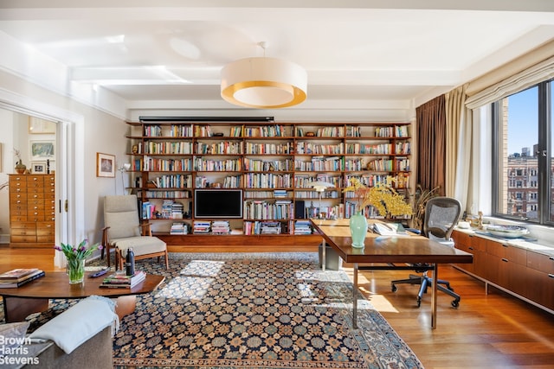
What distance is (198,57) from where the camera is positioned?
308 centimetres

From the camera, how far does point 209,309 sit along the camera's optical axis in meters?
2.33

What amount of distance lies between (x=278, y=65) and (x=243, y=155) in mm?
2676

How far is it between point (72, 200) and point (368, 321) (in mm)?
4064

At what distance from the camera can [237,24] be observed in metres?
2.40

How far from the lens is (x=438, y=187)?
12.8 ft

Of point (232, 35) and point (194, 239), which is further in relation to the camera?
point (194, 239)

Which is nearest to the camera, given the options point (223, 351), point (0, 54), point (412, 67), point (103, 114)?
point (223, 351)

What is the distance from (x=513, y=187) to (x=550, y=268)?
1.39 meters

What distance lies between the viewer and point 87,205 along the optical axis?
3.77 metres

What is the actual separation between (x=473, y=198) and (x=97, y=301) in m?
4.32

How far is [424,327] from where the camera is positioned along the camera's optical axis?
2.09m

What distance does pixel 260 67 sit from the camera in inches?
82.0

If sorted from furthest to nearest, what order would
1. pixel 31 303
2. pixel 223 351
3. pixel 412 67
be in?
pixel 412 67 → pixel 31 303 → pixel 223 351

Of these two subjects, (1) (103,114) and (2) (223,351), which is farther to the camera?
(1) (103,114)

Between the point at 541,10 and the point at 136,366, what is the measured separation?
13.0 ft

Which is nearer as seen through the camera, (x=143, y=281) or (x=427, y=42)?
(x=143, y=281)

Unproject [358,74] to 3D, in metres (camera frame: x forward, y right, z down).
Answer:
(3.44, 1.13, -1.52)

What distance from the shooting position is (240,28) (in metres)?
2.47

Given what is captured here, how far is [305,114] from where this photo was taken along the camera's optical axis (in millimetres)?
4840

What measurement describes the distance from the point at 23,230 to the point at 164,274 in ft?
11.3

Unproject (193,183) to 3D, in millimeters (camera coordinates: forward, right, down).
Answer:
(4672, -1568, -16)

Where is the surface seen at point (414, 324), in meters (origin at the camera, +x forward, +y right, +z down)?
(2.14, 1.18, 1.21)
